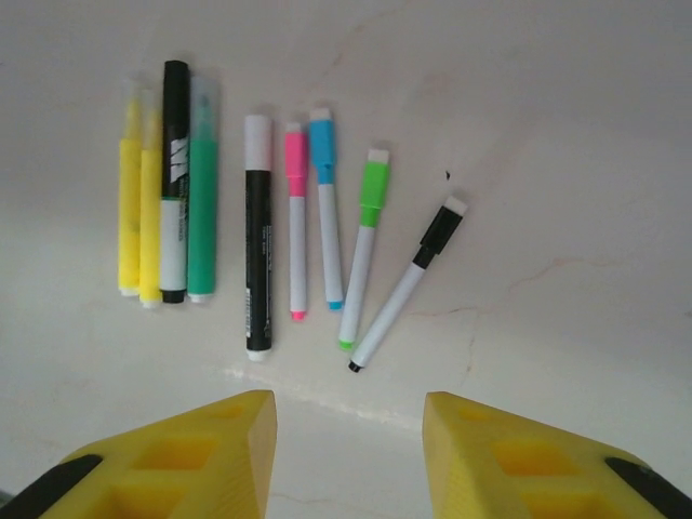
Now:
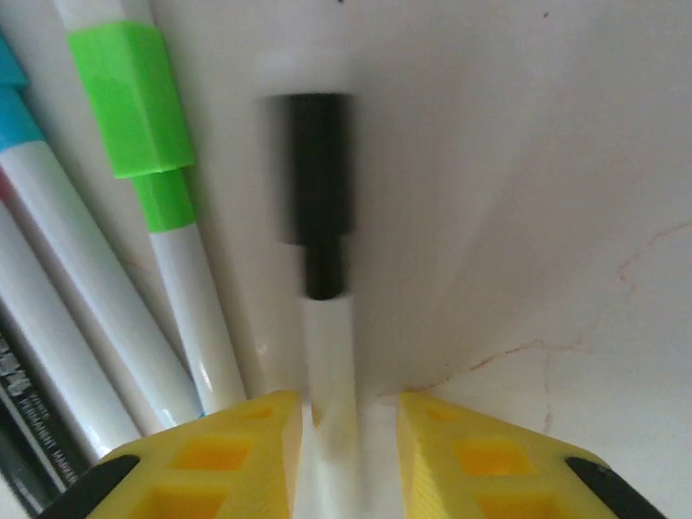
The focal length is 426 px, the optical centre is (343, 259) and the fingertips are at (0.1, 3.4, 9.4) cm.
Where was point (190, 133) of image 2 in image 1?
[384, 200]
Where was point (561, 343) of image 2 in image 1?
[484, 310]
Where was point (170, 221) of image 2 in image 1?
[369, 224]
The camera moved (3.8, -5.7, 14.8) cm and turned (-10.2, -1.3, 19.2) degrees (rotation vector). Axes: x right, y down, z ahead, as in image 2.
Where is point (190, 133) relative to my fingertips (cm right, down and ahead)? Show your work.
Same point in image 1: (384, 200)
Lens distortion: small
With the camera's turn undone = (384, 200) rotated by (10.2, 1.3, -19.2) degrees = (360, 109)
Parallax in x = 360 − 190 = 170 px
Pixels from centre = 360 − 343 = 17 px
Depth = (focal length × move right − pixels from centre × move ahead) ÷ parallax = (426 × 3.8 − 17 × 14.8) ÷ 170 = (1618.8 − 251.6) ÷ 170 = 1367.2 ÷ 170 = 8.0 cm
Right of the camera = (x − centre x) × depth ÷ focal length = (190 − 343) × 8.0 ÷ 426 = -2.9 cm
Down from the camera = (y − centre y) × depth ÷ focal length = (133 − 259) × 8.0 ÷ 426 = -2.4 cm
Offset = (right, down, depth) − fingertips = (-2.9, -2.4, 8.0) − (0.1, 3.4, 9.4) = (-3.0, -5.8, -1.4) cm
If I closed now, would that point be between the fingertips? no
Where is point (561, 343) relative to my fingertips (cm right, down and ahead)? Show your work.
Same point in image 1: (484, 310)
Lens distortion: small
With the camera's turn undone = (484, 310) rotated by (10.2, 1.3, -19.2) degrees = (492, 184)
Parallax in y = 184 − 343 = -159 px
Pixels from centre = 184 − 259 = -75 px
Depth = (focal length × move down − pixels from centre × move ahead) ÷ parallax = (426 × (-5.7) − (-75) × 14.8) ÷ (-159) = (-2428.2 − (-1110)) ÷ (-159) = -1318.2 ÷ (-159) = 8.3 cm
Right of the camera = (x − centre x) × depth ÷ focal length = (561 − 343) × 8.3 ÷ 426 = 4.2 cm
Down from the camera = (y − centre y) × depth ÷ focal length = (343 − 259) × 8.3 ÷ 426 = 1.6 cm
Offset = (right, down, depth) − fingertips = (4.2, 1.6, 8.3) − (0.1, 3.4, 9.4) = (4.1, -1.8, -1.1) cm
If I closed now, would that point be between the fingertips? no
